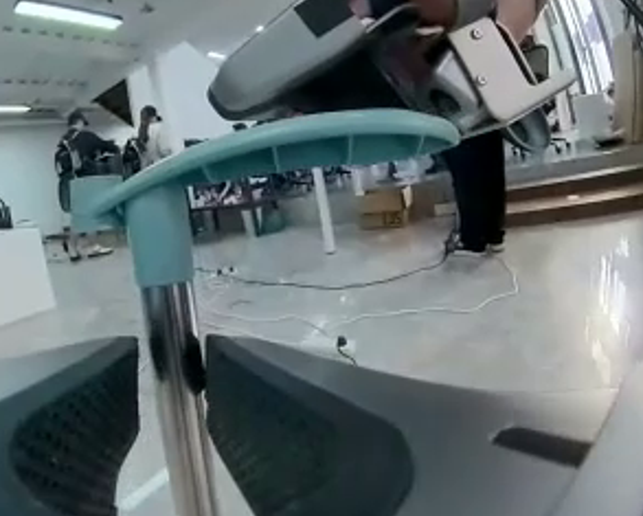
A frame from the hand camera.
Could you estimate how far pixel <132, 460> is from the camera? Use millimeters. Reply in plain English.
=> Along the camera's viewing axis, pixel <132, 460> is 797 mm out.
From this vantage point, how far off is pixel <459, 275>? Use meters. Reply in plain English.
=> Relative to the camera, pixel <459, 275> sits at a depth of 1.949 m.
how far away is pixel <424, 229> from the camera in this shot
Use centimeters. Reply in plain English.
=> The estimated depth of pixel <424, 229> from the camera is 306.1 cm.
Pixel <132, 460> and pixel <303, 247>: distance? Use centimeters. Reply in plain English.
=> The distance from pixel <132, 460> to pixel <303, 247> is 242.8 cm.
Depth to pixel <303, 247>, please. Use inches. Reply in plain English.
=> Relative to the camera, pixel <303, 247> sits at a depth of 122.2 in.
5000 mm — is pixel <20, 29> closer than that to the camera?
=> yep
